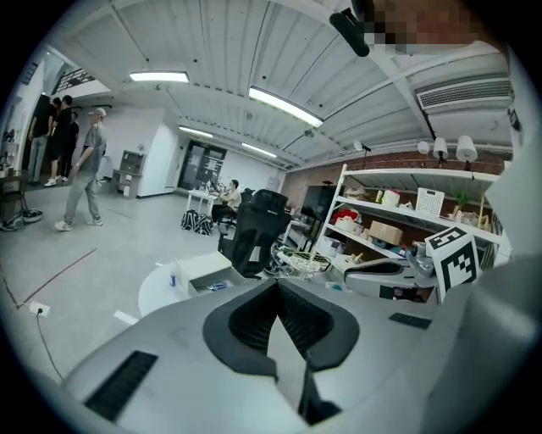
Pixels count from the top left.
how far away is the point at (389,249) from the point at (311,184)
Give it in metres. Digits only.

3.07

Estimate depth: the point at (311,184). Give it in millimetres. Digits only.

3717

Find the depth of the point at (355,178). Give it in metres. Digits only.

1.74

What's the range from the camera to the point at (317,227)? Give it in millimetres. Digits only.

2605

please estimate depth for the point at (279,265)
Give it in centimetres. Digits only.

193

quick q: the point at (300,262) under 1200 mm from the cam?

No

